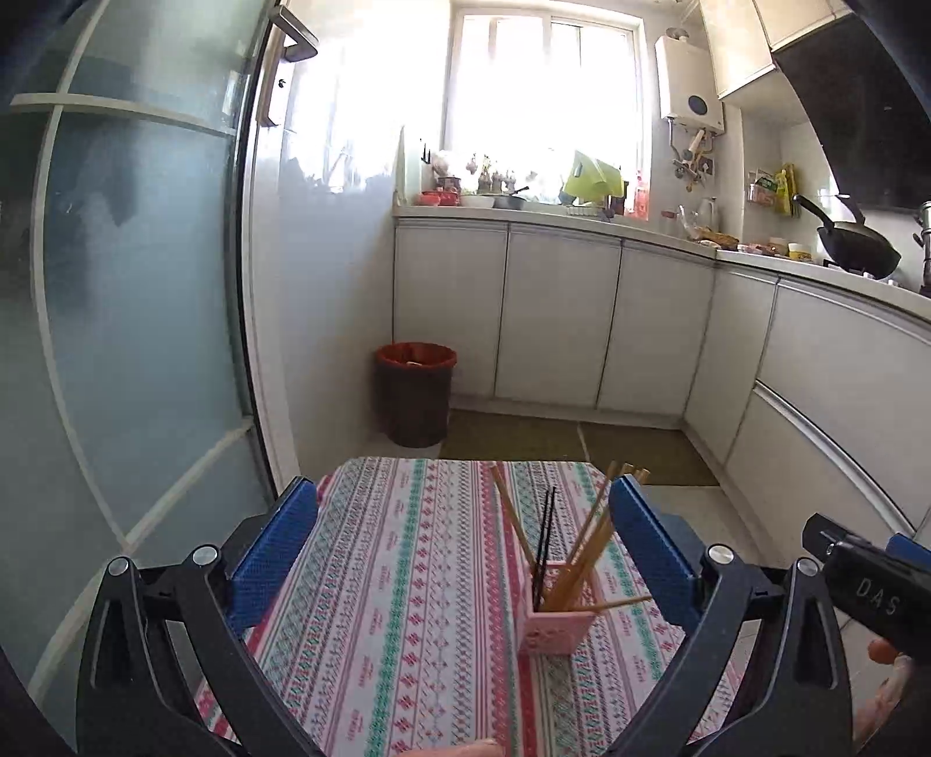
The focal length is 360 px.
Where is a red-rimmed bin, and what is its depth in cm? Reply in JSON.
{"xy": [412, 371], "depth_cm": 106.8}
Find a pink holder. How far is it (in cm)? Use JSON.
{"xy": [541, 632], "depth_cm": 29.9}
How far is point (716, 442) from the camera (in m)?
1.027
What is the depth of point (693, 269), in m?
1.086
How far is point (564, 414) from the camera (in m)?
1.388
